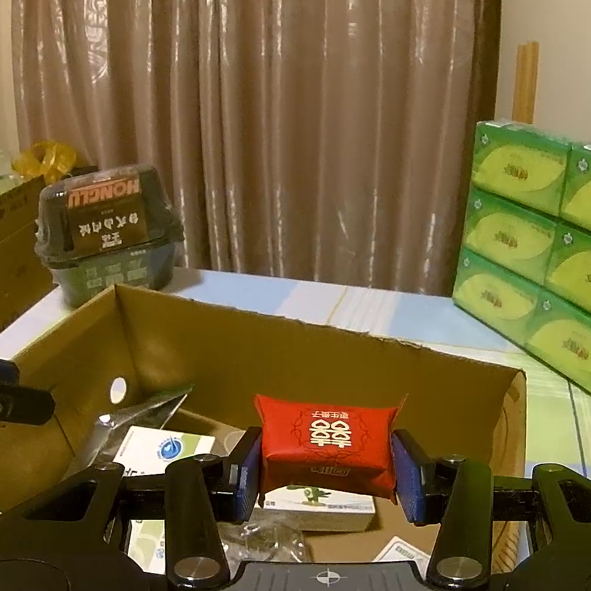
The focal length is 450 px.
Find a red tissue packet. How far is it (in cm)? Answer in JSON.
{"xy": [327, 446], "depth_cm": 12.7}
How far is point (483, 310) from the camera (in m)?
0.53
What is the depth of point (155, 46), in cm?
113.9
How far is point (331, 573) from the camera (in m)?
0.06
